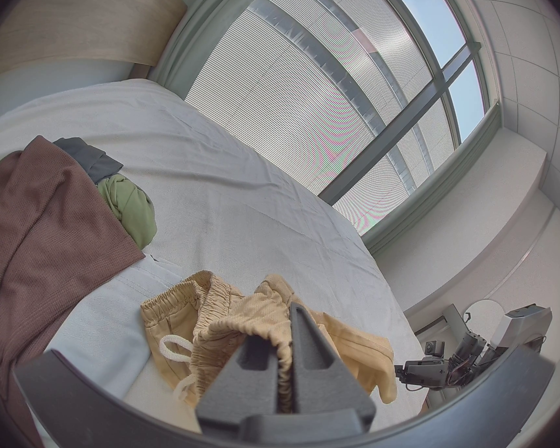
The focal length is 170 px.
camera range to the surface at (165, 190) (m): 0.31
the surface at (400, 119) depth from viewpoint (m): 1.09
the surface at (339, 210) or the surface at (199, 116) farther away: surface at (339, 210)
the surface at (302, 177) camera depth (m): 1.37
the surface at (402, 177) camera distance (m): 1.41
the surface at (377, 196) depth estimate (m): 1.52
